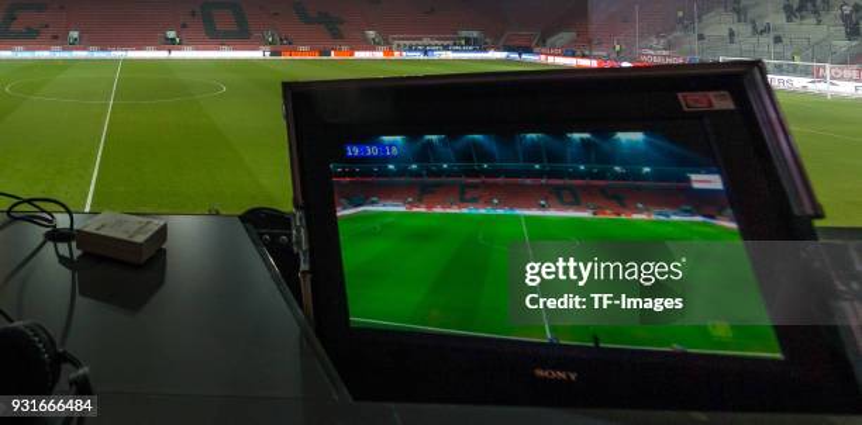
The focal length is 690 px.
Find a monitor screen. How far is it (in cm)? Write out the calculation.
Location: (524, 196)
Opposite edges: (338, 225), (735, 225)
Span in the image = 735 - 338 = 397 px
Real span ≈ 34.2 cm
Distance = focal length × real span / span in the image = 690 × 34.2 / 397 = 59.4 cm
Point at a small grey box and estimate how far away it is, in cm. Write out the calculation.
Location: (123, 237)
Opposite edges: (78, 237), (166, 238)
Span in the image = √((166 - 78)² + (238 - 237)²) = 88 px
Real span ≈ 11.7 cm
Distance = focal length × real span / span in the image = 690 × 11.7 / 88 = 91.7 cm
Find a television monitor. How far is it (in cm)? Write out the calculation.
Location: (545, 182)
Opposite edges: (296, 207), (811, 237)
Span in the image = √((811 - 296)² + (237 - 207)²) = 516 px
Real span ≈ 43.4 cm
Distance = focal length × real span / span in the image = 690 × 43.4 / 516 = 58.0 cm
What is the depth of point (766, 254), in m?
0.519
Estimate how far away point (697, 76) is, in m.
0.523
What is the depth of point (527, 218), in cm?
58.5
